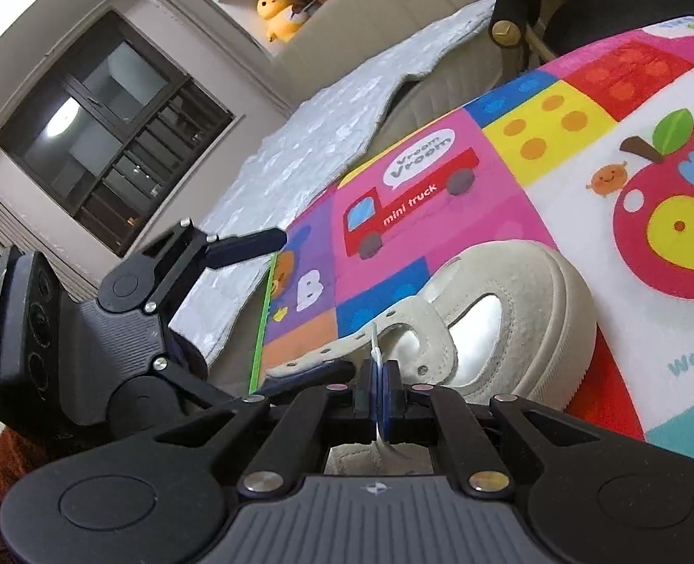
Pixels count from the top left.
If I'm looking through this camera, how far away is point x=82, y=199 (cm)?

236 cm

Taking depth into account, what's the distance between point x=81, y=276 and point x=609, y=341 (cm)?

289 cm

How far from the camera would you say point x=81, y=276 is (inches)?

88 in

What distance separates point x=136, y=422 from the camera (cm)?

16 cm

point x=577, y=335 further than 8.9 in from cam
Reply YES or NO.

NO

